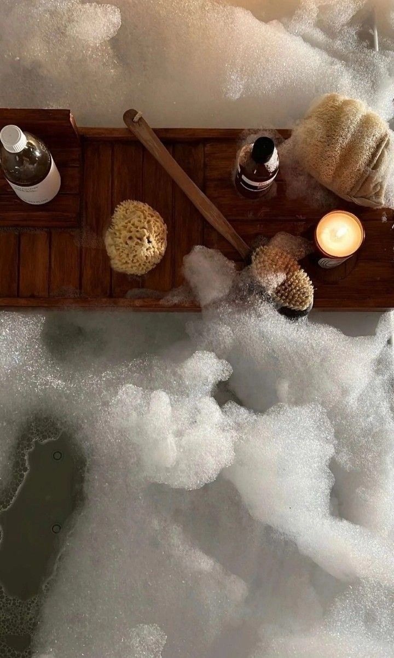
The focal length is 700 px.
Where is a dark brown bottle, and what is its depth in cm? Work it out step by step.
Pixel: (256, 168)
Edges: (247, 198), (266, 137)
Apparent size = sqrt((266 - 247)**2 + (198 - 137)**2) = 64 px
Real size ~ 8.9 cm
Distance = focal length * real size / apparent size = 700 * 8.9 / 64 = 97.3 cm
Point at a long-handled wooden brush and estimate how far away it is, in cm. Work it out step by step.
Pixel: (259, 257)
Edges: (123, 115), (310, 308)
Apparent size = sqrt((310 - 123)**2 + (308 - 115)**2) = 269 px
Real size ~ 39.4 cm
Distance = focal length * real size / apparent size = 700 * 39.4 / 269 = 102.5 cm
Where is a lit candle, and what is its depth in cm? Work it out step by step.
Pixel: (338, 237)
Edges: (325, 267), (349, 213)
Apparent size = sqrt((349 - 325)**2 + (267 - 213)**2) = 59 px
Real size ~ 8.7 cm
Distance = focal length * real size / apparent size = 700 * 8.7 / 59 = 103.2 cm
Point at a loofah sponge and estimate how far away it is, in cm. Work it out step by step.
Pixel: (135, 238)
Edges: (133, 274), (137, 201)
Apparent size = sqrt((137 - 133)**2 + (274 - 201)**2) = 73 px
Real size ~ 10.4 cm
Distance = focal length * real size / apparent size = 700 * 10.4 / 73 = 99.7 cm
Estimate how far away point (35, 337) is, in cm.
114.5
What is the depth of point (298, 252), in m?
1.04
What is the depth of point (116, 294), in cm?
102.8
